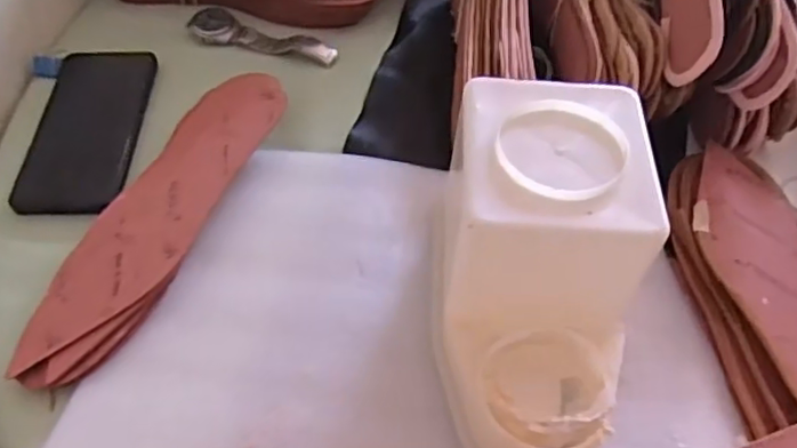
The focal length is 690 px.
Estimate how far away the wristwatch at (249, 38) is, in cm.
60.0
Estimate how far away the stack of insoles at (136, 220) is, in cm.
47.4
